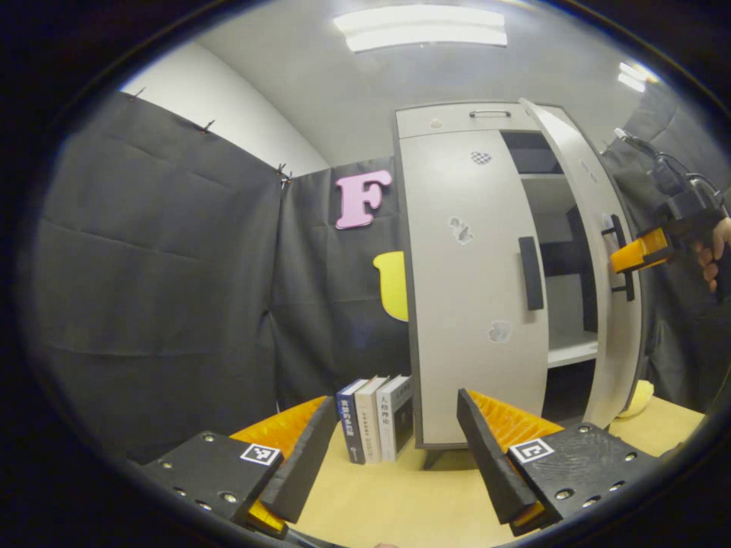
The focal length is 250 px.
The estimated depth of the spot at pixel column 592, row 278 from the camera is 48.5 cm.
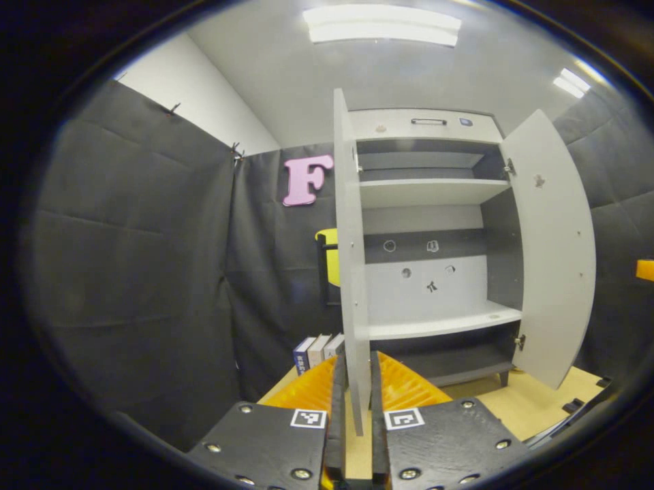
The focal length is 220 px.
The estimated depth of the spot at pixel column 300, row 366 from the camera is 60.1 cm.
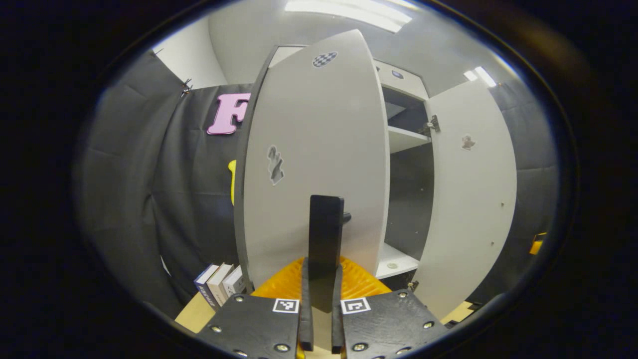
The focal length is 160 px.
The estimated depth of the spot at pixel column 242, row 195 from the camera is 28.4 cm.
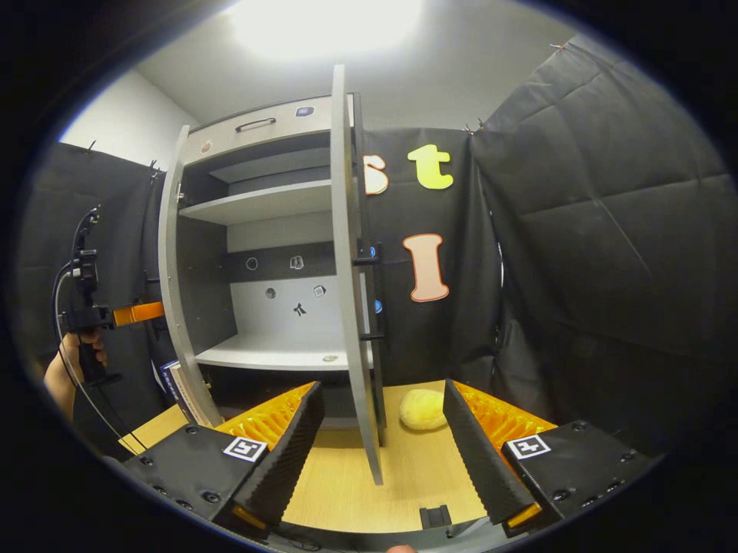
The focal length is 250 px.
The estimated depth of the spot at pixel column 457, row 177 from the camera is 100.3 cm.
